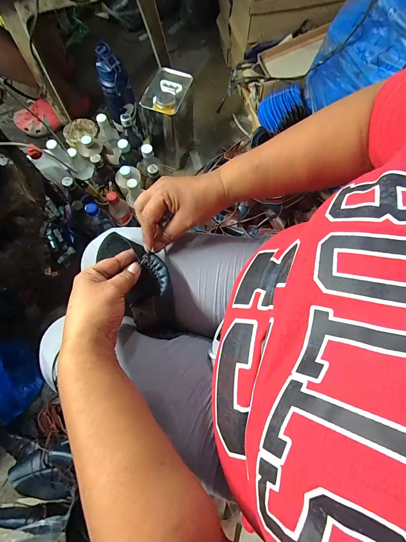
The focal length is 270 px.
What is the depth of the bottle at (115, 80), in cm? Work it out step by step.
Endpoints: (95, 48), (121, 124)
True size: about 23.4 cm
Size in pixels = sqrt((121 - 95)^2 + (124 - 48)^2) = 80 px
Distance = focal length * true size / size in pixels = 270 * 23.4 / 80 = 79.0 cm
